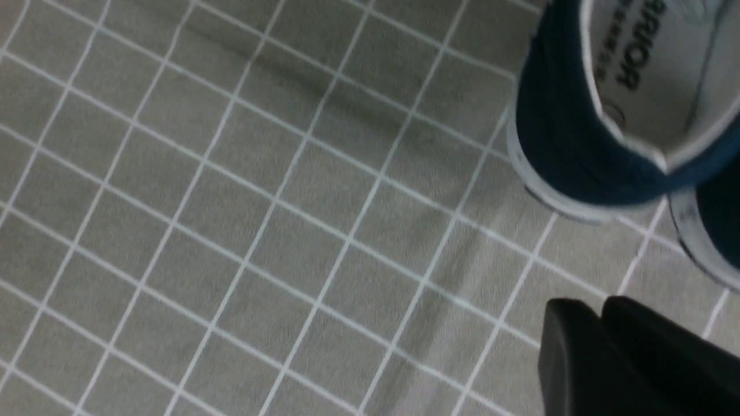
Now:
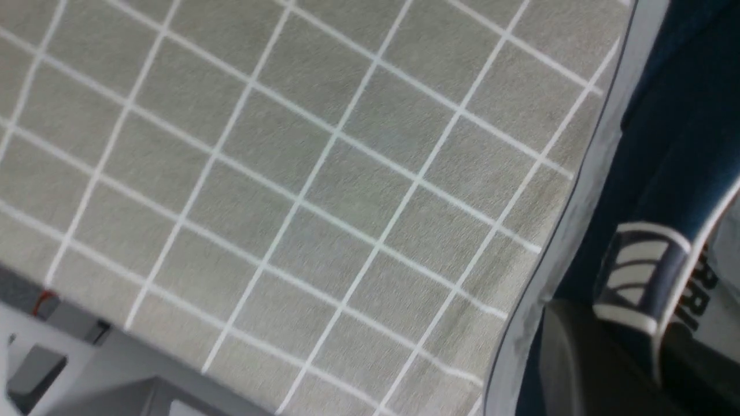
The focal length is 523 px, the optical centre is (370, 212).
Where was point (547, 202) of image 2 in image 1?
out of view
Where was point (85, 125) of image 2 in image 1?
out of view
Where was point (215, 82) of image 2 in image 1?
[95, 345]
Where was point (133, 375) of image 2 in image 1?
out of view
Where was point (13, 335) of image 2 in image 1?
out of view
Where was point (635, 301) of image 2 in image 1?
on the gripper
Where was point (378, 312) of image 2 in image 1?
out of view
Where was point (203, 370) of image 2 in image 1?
out of view
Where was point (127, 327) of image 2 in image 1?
out of view
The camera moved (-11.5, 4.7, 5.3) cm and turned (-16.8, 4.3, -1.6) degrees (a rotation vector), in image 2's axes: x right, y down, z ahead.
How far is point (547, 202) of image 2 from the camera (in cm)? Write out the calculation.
In image 1: out of view, so can't triangulate
Depth by eye ≈ 26.9 cm
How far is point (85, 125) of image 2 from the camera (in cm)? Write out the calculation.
In image 1: out of view, so can't triangulate
Depth by eye ≈ 27.1 cm
